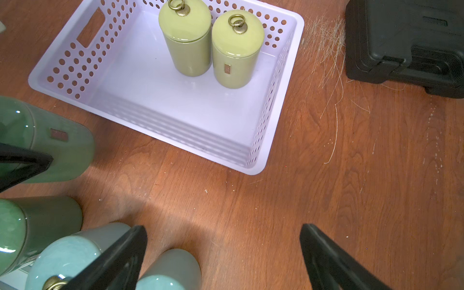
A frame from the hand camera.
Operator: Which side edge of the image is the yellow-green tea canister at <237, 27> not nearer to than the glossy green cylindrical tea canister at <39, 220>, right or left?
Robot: left
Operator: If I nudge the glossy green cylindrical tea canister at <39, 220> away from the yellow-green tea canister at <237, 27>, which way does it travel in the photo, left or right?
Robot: left
